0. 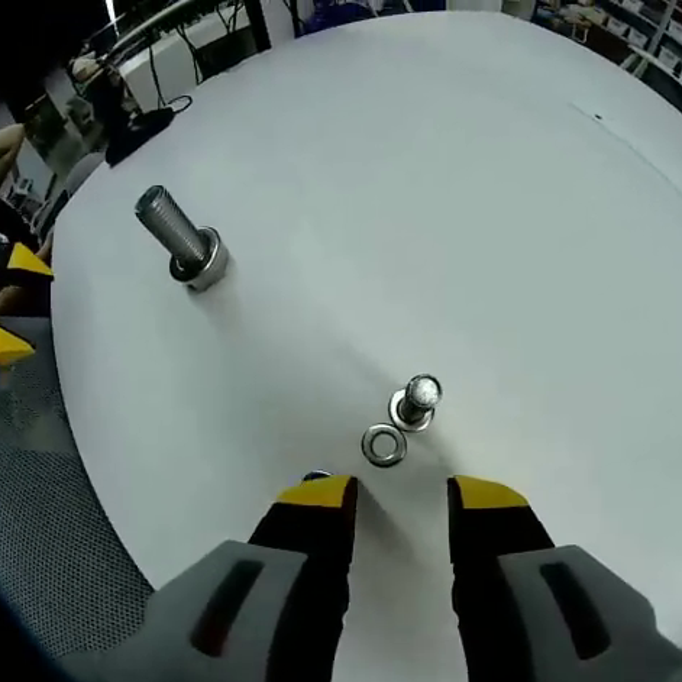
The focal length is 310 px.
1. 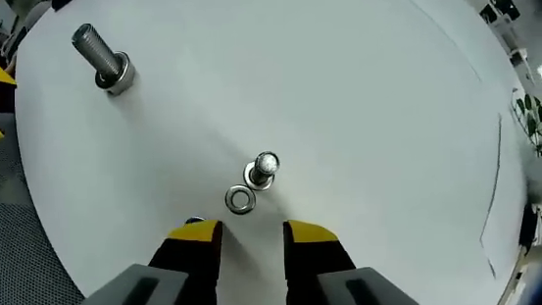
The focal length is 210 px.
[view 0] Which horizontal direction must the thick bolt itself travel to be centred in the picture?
Right.
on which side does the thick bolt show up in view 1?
Left.
